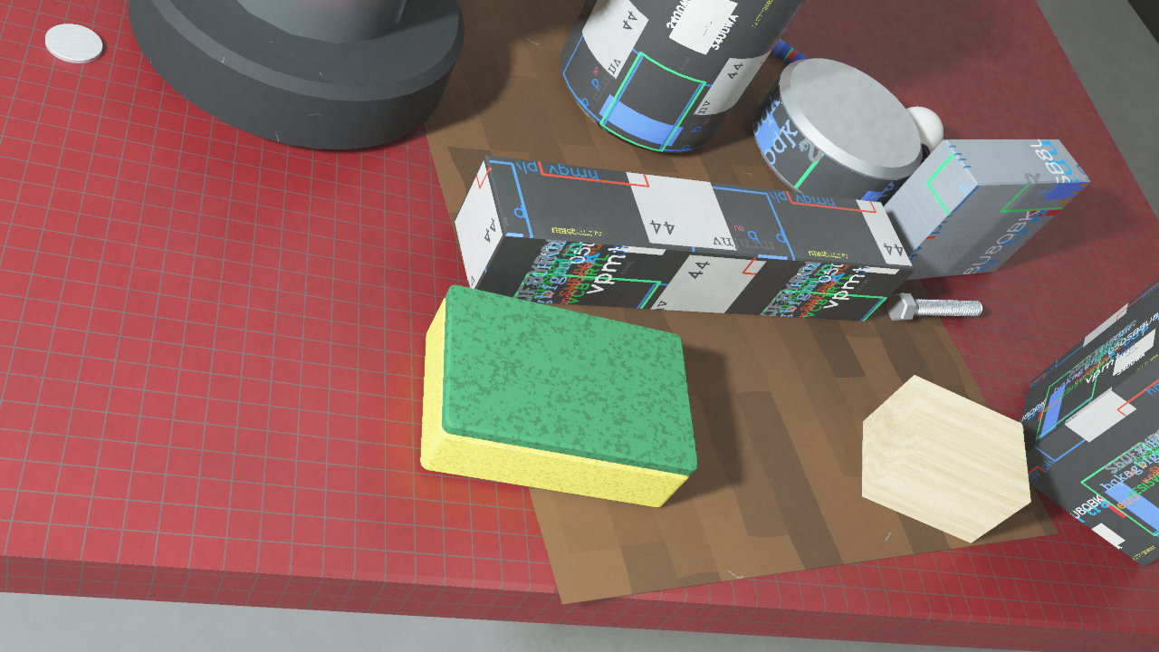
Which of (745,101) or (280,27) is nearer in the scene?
(280,27)

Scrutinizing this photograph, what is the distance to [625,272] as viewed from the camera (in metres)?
0.440

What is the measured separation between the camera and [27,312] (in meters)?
0.354

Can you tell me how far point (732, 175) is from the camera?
547 millimetres

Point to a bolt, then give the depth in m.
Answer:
(917, 307), 0.528 m

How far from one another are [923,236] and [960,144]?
0.045 metres

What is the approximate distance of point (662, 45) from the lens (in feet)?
1.578

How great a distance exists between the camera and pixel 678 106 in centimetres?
50.3

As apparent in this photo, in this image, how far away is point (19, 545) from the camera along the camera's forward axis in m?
0.311

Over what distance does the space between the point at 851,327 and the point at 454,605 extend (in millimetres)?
240

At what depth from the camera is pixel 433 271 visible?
43.3cm

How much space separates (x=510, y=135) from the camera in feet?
1.636

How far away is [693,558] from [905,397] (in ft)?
0.391

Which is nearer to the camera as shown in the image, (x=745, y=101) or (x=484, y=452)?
(x=484, y=452)

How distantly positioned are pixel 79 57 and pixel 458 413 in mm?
212

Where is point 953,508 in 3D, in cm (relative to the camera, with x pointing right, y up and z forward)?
(15.1, -7.4, 44.6)

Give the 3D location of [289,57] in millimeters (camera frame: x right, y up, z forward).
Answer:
(-111, 102, 420)

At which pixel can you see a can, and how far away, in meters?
(836, 132), 0.542 meters

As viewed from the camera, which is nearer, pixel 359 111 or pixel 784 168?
pixel 359 111
